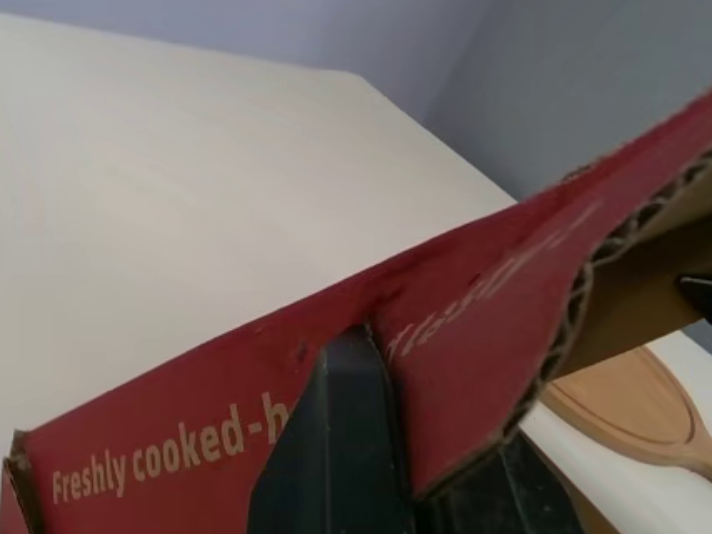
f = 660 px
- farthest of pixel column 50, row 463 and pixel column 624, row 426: pixel column 624, row 426
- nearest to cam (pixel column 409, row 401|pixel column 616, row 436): pixel column 409, row 401
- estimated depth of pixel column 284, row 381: 4 in
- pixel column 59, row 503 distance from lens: 7 in
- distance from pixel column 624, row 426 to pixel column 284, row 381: 16 in
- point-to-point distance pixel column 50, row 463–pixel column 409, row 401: 6 in
